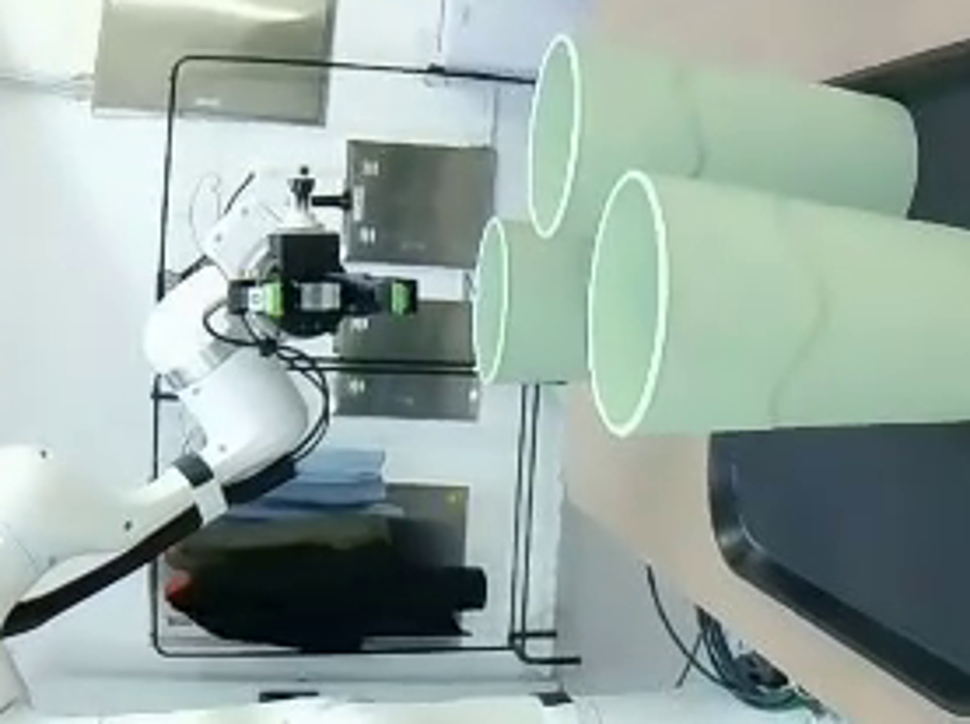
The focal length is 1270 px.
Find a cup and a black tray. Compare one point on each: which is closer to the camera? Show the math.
Cup: at (614, 106), depth ≈ 48.2 cm
Black tray: at (912, 536), depth ≈ 54.0 cm
Depths: 48.2 < 54.0
Closer: cup
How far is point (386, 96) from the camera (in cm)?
416.6
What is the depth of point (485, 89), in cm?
424.2
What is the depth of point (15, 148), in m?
3.869
